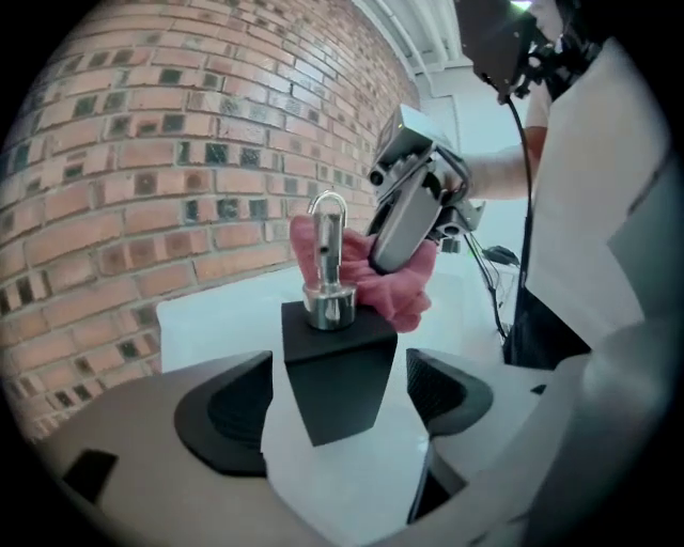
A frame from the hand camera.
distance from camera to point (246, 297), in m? 0.352 m
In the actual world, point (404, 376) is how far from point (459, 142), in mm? 2095 mm
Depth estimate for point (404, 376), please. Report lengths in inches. 7.3 in
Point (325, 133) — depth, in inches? 18.0 in
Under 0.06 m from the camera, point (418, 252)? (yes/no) no
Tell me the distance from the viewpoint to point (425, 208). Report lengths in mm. 115 mm
